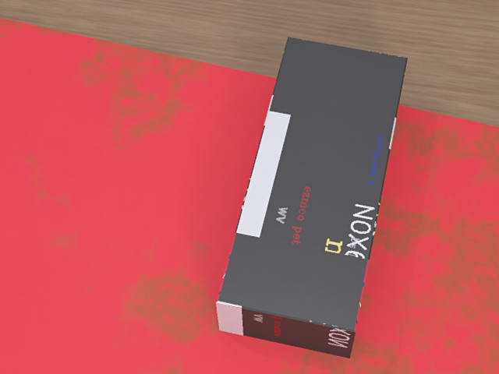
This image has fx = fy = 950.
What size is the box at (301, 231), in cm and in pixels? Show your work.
Physical span ≈ 16.7 cm
Opposite edges: (281, 342), (337, 46)
Span in the image = √((337 - 281)² + (342 - 46)²) = 301 px
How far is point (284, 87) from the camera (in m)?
0.512
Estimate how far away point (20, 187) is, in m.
0.528
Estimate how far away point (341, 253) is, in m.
0.463
